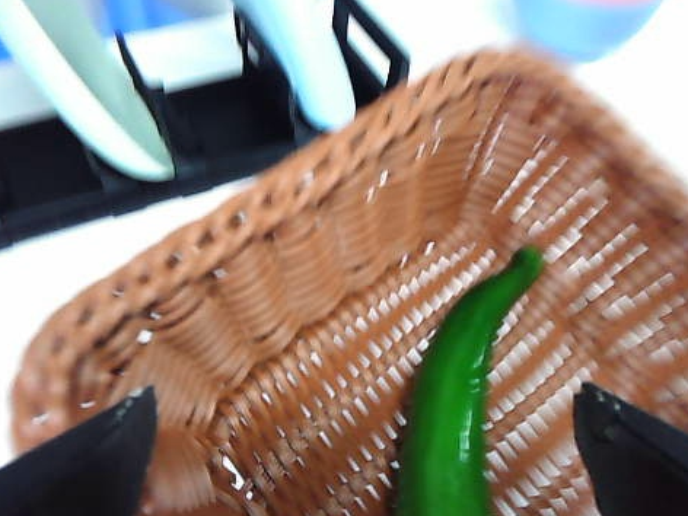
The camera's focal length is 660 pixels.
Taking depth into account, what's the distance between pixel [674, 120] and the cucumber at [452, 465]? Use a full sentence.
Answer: The 3D distance between pixel [674, 120] and the cucumber at [452, 465] comes to 46.1 centimetres.
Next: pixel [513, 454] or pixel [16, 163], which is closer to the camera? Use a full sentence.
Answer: Of pixel [513, 454] and pixel [16, 163], the lower depth value goes to pixel [513, 454].
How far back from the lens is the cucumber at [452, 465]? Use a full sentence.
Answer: The image puts the cucumber at [452, 465] at a depth of 24.7 centimetres.
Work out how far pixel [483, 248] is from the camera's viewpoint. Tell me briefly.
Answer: The depth of pixel [483, 248] is 33.0 centimetres.
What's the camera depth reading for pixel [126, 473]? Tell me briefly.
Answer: Looking through the camera, pixel [126, 473] is about 11.5 centimetres away.
